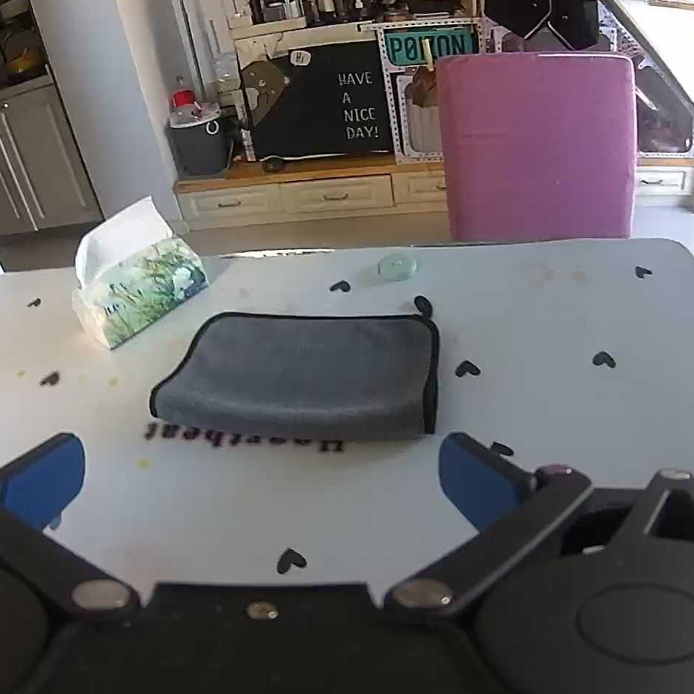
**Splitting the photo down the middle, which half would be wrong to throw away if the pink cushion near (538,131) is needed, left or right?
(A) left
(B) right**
B

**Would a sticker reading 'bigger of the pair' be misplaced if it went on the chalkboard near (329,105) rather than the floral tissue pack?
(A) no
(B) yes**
A

